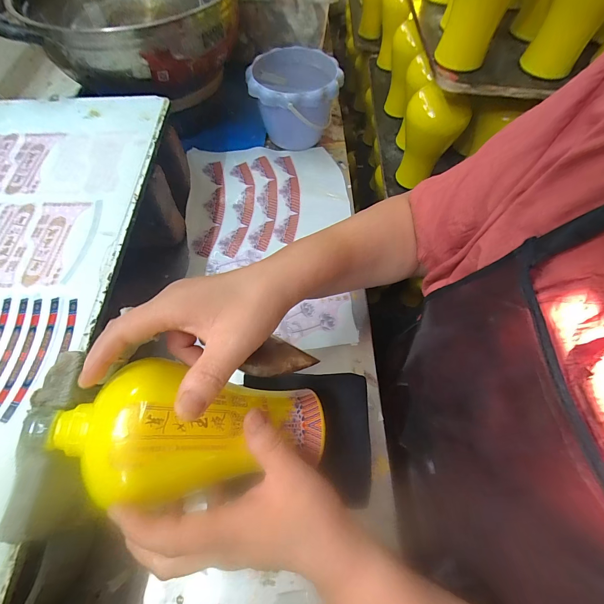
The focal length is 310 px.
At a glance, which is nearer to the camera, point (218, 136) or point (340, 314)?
point (340, 314)

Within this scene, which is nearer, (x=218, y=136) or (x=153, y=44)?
(x=153, y=44)

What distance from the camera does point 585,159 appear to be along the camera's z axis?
0.180 metres

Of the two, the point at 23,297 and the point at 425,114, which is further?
the point at 425,114

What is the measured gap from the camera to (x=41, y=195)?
1.161ft

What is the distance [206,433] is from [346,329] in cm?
24.4

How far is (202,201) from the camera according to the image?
1.711 ft

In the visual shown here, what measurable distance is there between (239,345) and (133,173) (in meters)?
0.292

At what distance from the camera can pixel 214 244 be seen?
488 millimetres

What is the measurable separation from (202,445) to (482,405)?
19.7 centimetres

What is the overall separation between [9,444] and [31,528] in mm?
76

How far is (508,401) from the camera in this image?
20.1 cm

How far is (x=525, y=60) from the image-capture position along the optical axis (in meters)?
0.443

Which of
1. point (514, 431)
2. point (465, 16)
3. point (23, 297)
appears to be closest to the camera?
point (514, 431)

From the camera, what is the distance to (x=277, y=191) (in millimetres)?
530

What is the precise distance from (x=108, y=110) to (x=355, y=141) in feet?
3.249

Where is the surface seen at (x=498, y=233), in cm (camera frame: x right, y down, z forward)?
(14.8, -5.2, 23.5)

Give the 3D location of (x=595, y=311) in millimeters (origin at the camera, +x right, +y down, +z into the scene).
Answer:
(173, 5, 184)

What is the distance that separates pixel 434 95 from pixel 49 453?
25.37 inches

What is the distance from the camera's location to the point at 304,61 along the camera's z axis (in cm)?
54.9

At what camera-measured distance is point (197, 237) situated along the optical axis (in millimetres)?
493

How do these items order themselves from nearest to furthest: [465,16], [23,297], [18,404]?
[18,404], [23,297], [465,16]

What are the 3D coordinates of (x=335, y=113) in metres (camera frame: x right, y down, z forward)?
(0.073, -0.406, 0.669)
